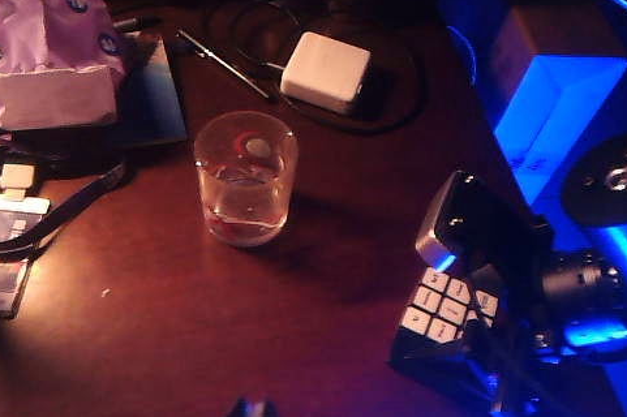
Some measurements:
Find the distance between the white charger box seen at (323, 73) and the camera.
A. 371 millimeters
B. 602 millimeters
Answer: B.
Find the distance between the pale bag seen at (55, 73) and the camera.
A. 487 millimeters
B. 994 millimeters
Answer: A.
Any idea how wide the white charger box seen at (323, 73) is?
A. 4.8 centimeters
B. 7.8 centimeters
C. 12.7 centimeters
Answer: B.
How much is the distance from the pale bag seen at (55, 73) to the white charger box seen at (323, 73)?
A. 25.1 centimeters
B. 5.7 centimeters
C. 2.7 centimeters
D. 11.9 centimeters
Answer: A.
